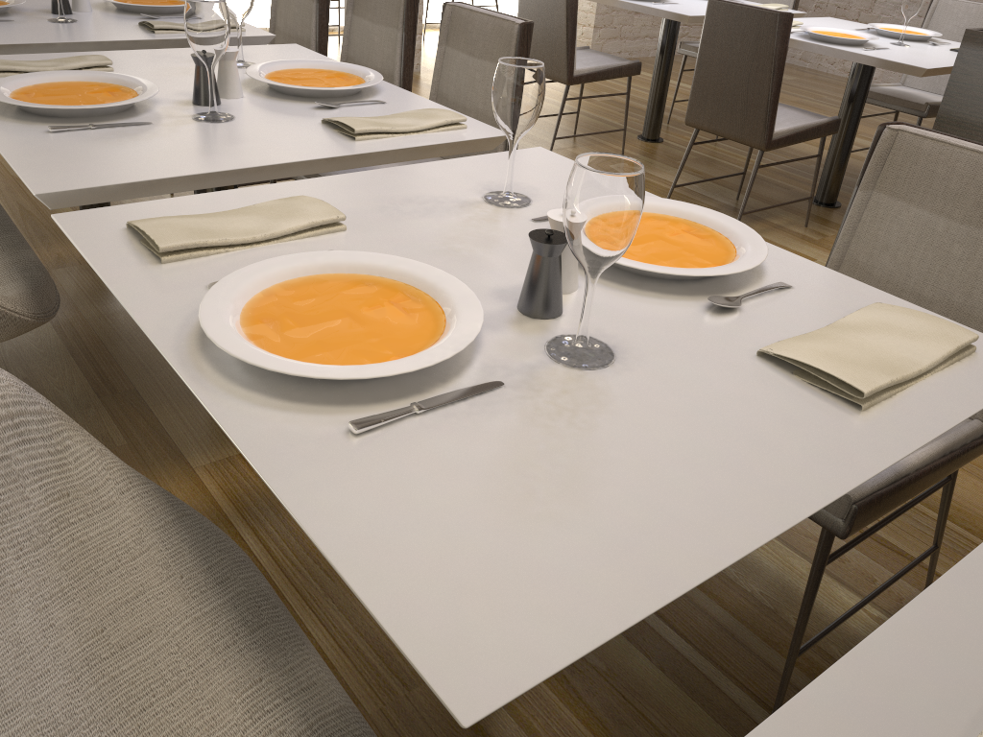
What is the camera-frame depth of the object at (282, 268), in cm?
99.0
